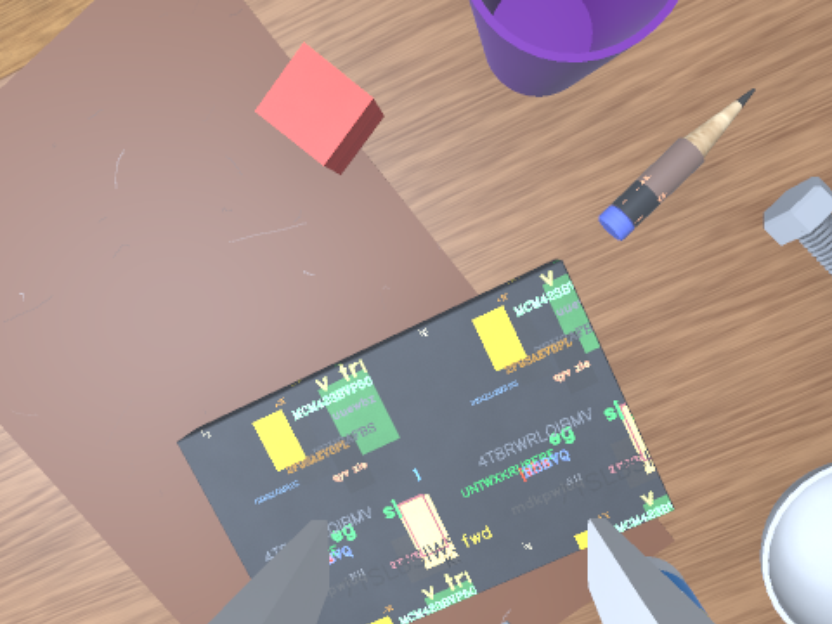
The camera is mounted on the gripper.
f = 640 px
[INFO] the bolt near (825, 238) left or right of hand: right
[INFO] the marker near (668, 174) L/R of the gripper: right
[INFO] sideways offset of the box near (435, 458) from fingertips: left 0.4 in
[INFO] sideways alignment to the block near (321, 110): left 2.5 in
